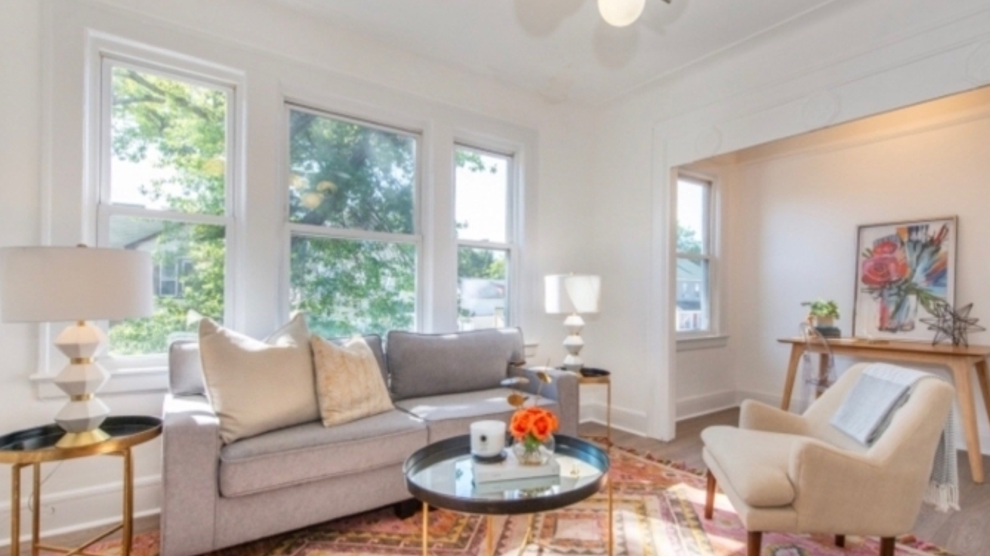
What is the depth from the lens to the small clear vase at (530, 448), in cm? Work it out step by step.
Edges: (510, 448), (555, 445)
Real span across the line of sight ≈ 16.2 cm
Span in the image = √((555 − 510)² + (448 − 445)²) = 45 px
Focal length ≈ 500 px
Depth = focal length × real span ÷ span in the image = 500 × 16.2 ÷ 45 = 180.0 cm
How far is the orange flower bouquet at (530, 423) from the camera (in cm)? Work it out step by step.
Edges: (527, 393), (531, 465)
Real span across the line of sight ≈ 26.1 cm
Span in the image = √((531 − 527)² + (465 − 393)²) = 72 px
Depth = focal length × real span ÷ span in the image = 500 × 26.1 ÷ 72 = 181.2 cm
